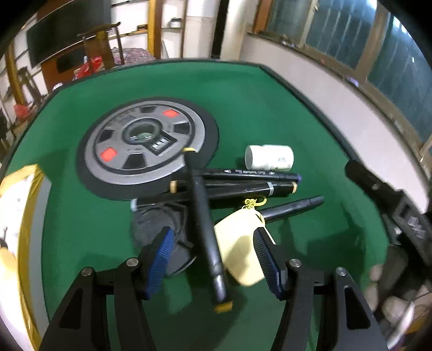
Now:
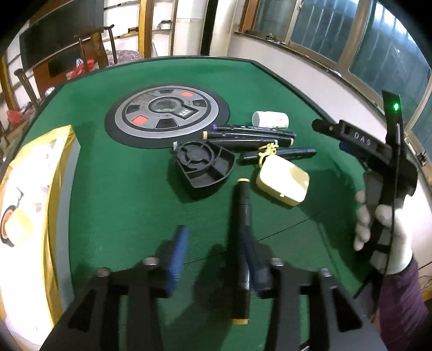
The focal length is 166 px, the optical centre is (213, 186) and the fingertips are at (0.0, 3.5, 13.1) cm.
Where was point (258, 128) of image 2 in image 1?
[249, 172]
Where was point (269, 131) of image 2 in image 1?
[264, 175]
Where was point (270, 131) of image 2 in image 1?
[265, 175]
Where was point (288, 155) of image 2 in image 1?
[286, 213]
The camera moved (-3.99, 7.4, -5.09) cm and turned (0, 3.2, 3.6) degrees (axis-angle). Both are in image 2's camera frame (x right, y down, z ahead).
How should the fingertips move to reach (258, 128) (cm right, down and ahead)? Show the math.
Same point in image 1: (249, 172)
Lens distortion: too large to triangulate
Depth: about 23.8 cm
Right of the camera: about 6.9 cm
Down from the camera: about -8.9 cm
Offset = (right, down, depth) - fingertips = (6.9, -8.9, 23.8) - (0.0, 3.5, 13.1) = (6.9, -12.4, 10.7) cm
If I closed now, would that point be between the fingertips? no
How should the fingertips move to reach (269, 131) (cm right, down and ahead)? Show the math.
Same point in image 1: (264, 175)
Lens distortion: too large to triangulate
Depth: about 23.9 cm
Right of the camera: about 8.8 cm
Down from the camera: about -8.6 cm
Offset = (right, down, depth) - fingertips = (8.8, -8.6, 23.9) - (0.0, 3.5, 13.1) = (8.8, -12.1, 10.8) cm
If I closed now, would that point be between the fingertips? no
